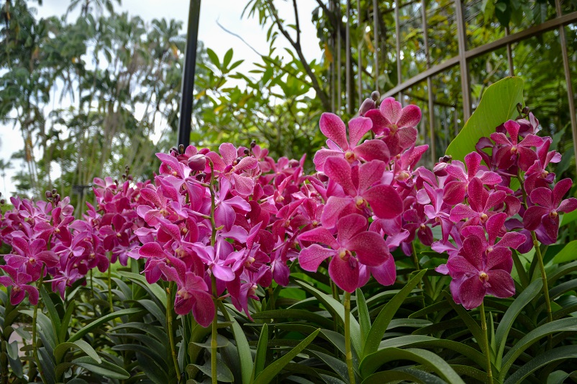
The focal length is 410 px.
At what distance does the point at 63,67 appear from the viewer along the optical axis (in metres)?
16.2

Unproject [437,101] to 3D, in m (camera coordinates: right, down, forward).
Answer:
(1.03, -0.62, 2.85)

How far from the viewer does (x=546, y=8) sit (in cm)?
144

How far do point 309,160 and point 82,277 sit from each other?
172cm

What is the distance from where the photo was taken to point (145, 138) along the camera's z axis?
19609mm

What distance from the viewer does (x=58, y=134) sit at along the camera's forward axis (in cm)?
1683

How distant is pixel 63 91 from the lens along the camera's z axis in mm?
16641

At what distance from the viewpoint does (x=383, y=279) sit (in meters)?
0.48

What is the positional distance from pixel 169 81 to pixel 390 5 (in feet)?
60.0

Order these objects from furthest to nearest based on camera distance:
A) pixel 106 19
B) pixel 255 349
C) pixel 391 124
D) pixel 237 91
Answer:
pixel 106 19 > pixel 237 91 > pixel 255 349 > pixel 391 124

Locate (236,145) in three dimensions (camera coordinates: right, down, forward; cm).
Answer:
(-35, -31, 276)

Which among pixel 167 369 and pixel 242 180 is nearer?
pixel 242 180

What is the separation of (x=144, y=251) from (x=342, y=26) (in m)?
2.25

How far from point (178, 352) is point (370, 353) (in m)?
0.41

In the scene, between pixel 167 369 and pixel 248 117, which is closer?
pixel 167 369

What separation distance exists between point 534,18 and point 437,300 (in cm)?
115

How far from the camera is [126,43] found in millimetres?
18203

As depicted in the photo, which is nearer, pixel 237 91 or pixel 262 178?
pixel 262 178

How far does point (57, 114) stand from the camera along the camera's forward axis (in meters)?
17.0

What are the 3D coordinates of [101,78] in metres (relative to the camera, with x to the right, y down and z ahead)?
(-8.10, -4.88, 17.92)

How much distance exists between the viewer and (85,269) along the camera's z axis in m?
0.92

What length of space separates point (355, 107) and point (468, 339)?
191 cm

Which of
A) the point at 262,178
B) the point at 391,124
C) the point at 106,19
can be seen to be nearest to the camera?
the point at 391,124
